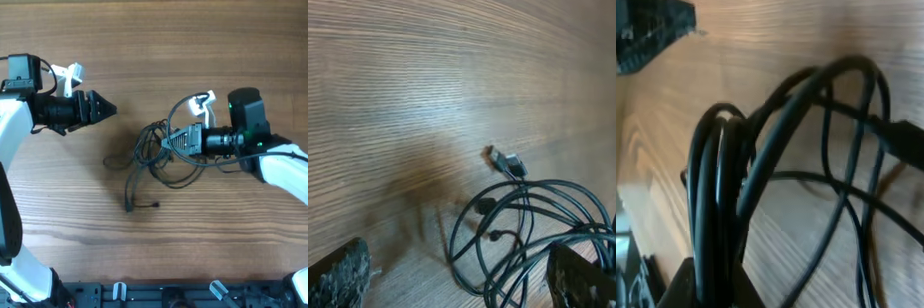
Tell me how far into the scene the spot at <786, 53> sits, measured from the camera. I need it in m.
0.249 meters.
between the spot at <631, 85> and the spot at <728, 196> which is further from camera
The spot at <631, 85>.
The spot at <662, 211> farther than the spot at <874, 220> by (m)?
0.306 meters.
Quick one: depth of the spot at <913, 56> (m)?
0.169 meters.
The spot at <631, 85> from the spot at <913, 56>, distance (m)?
0.684 meters.
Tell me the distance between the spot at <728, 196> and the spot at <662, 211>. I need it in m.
0.442 meters.
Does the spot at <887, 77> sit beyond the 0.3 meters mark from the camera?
No.
